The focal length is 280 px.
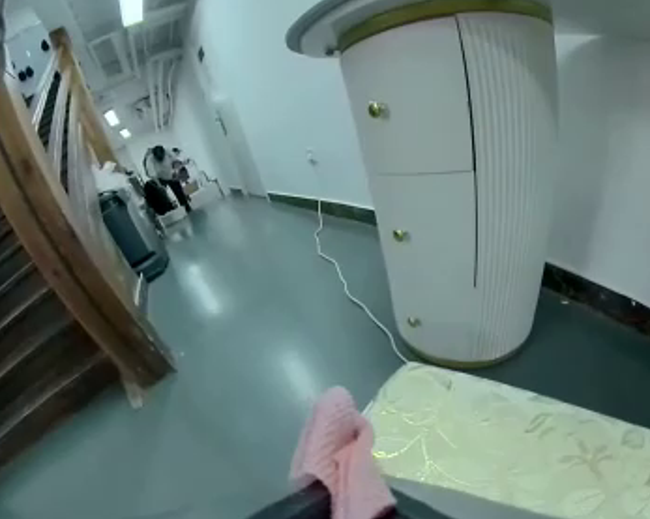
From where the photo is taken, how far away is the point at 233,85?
258.1cm

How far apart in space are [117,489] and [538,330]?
133.0 centimetres

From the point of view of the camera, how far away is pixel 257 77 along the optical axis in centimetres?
207.8

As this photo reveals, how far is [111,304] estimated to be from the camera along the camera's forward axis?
0.802 meters

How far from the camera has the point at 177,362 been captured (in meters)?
1.000

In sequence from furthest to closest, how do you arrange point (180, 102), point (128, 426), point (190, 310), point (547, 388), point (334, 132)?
1. point (180, 102)
2. point (334, 132)
3. point (190, 310)
4. point (128, 426)
5. point (547, 388)

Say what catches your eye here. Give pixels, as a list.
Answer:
- cushioned seat [624,482]
- pink cloth [336,446]

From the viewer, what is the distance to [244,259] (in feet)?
5.754

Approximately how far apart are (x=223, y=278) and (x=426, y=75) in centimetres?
146.5

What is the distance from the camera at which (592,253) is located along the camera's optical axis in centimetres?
63.0

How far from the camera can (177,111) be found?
17.009 feet

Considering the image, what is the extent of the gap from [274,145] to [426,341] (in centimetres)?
220.8

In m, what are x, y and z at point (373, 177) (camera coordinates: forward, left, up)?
(0.555, -0.093, 0.163)

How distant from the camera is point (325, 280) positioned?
123.6 centimetres

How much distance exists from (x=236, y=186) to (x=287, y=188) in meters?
2.033

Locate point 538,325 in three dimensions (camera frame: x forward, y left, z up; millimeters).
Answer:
(682, -628, -163)

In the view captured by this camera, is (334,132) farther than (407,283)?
Yes

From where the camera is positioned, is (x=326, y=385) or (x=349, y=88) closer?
(x=349, y=88)
